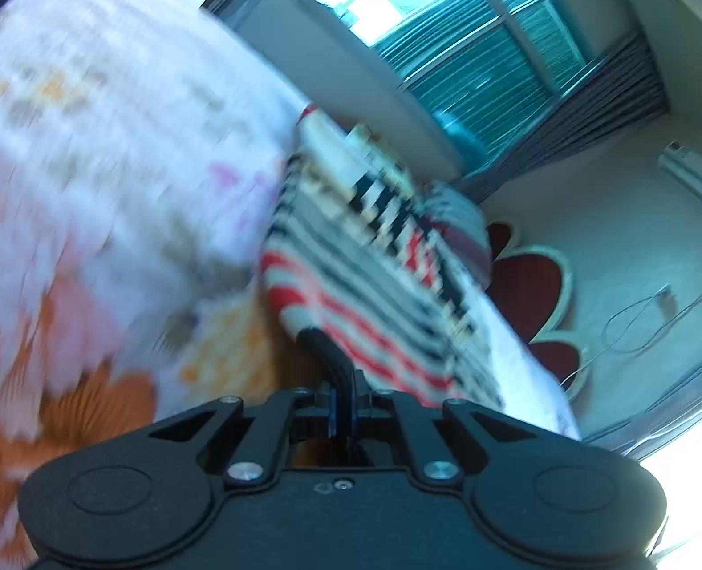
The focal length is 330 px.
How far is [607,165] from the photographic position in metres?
1.744

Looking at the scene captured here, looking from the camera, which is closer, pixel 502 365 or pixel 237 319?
pixel 237 319

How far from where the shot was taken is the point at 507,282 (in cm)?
186.0

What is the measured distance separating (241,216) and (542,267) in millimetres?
1940

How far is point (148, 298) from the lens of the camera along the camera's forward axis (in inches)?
4.82

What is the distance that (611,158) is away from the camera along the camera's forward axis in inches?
68.42

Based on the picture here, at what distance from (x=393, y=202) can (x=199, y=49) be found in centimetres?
37.5

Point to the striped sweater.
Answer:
(374, 280)

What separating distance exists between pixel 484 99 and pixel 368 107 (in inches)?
33.36

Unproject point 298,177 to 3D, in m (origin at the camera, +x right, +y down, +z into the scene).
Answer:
(-0.049, -0.102, 0.299)

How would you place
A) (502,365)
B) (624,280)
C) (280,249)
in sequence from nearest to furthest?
(280,249)
(502,365)
(624,280)

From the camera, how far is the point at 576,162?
1904 millimetres

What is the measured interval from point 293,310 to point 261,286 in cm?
2.4

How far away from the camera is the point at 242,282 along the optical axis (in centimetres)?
17.8

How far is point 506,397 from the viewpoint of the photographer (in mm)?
498

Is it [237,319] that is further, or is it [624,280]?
[624,280]

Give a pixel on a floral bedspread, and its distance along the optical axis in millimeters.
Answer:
(131, 181), 134 millimeters

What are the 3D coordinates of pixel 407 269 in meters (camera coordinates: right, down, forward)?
(0.068, -0.019, 0.400)

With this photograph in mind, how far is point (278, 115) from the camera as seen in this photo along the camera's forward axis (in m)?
0.370
